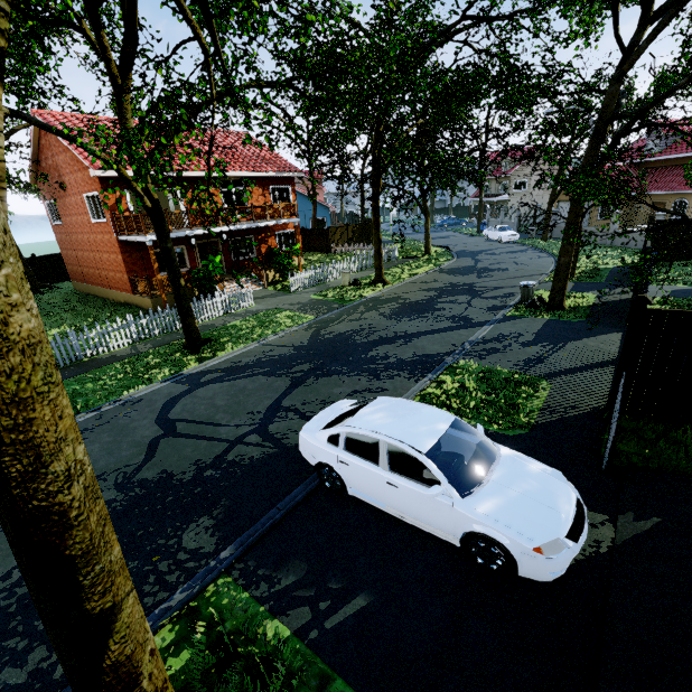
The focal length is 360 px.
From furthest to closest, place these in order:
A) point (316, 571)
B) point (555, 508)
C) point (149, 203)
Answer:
point (149, 203) → point (316, 571) → point (555, 508)

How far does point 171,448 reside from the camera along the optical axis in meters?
8.03

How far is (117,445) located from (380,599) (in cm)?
692

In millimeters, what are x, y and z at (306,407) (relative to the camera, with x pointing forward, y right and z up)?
(9332, -1041, -1593)

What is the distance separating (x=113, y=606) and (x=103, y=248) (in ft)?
72.0

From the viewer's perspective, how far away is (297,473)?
708cm

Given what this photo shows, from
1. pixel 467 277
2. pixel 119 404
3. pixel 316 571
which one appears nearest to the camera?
pixel 316 571

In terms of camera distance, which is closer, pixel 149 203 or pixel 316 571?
pixel 316 571

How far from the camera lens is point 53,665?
4.24m

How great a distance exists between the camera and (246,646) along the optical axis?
14.0 feet

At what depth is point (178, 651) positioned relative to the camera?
4.30 meters

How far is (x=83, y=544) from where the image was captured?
6.42 ft

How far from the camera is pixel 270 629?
14.2 ft

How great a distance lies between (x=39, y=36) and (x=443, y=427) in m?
15.8

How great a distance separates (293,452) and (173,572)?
9.81 feet

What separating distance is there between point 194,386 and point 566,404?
10048mm

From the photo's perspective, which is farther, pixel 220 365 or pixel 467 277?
pixel 467 277

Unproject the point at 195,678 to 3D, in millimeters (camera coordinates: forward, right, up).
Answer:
(3939, -1680, -3700)

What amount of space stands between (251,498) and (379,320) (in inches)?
404

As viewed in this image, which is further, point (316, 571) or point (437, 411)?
point (437, 411)

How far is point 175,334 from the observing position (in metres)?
15.2

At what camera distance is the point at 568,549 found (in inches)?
173

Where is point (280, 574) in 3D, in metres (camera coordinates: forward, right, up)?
(5.09, -0.94, -3.28)
